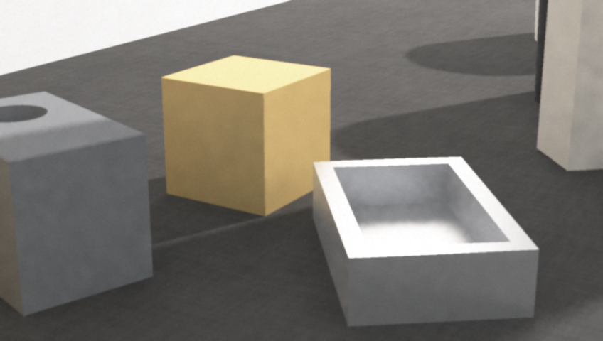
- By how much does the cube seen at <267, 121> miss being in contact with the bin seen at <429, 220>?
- About 15 mm
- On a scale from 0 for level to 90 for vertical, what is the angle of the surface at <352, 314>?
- About 90 deg
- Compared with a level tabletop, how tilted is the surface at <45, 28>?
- About 90 deg
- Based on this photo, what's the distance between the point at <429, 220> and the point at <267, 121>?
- About 67 mm
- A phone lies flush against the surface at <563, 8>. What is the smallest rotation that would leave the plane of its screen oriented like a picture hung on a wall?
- About 0 deg
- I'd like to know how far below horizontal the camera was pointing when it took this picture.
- About 18 deg
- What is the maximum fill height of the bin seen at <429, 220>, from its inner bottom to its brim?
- About 15 mm
